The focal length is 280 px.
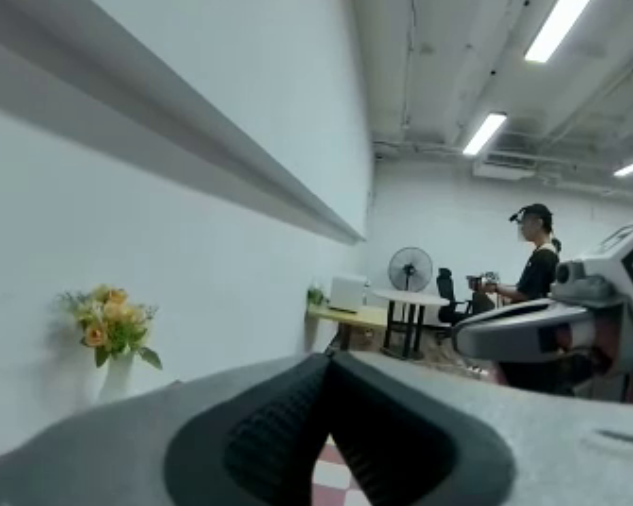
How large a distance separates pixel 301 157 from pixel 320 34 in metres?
0.633

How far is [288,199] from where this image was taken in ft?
4.956

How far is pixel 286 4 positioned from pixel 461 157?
16.124 ft

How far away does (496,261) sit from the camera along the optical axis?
4.483 metres

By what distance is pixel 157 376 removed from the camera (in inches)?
28.62

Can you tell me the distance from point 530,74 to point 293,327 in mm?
3648

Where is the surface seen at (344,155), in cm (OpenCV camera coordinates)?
(21.5, -74.5, 208.7)

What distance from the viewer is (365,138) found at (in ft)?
10.800

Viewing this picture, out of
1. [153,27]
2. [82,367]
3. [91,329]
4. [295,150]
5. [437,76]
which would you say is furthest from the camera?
[437,76]

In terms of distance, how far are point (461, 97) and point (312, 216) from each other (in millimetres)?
2653

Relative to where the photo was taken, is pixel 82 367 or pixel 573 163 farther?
pixel 573 163

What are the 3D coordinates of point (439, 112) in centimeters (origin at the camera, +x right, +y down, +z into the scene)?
(169.1, -191.8, 342.2)

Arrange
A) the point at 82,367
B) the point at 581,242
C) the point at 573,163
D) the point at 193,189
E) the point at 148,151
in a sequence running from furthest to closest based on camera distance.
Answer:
the point at 581,242
the point at 573,163
the point at 193,189
the point at 148,151
the point at 82,367

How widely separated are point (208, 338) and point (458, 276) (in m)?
4.601

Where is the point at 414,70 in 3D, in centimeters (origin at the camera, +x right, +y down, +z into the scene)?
(109.3, -202.4, 268.6)

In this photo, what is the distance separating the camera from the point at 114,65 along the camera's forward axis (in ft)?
1.310

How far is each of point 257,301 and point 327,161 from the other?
87.4cm

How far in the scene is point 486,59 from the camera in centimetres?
225.2

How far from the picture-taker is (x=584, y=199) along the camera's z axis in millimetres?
4139

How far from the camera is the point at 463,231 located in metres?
4.631

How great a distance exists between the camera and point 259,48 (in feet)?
2.190

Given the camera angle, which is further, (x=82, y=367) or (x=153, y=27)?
(x=82, y=367)

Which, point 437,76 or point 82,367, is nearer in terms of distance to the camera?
point 82,367
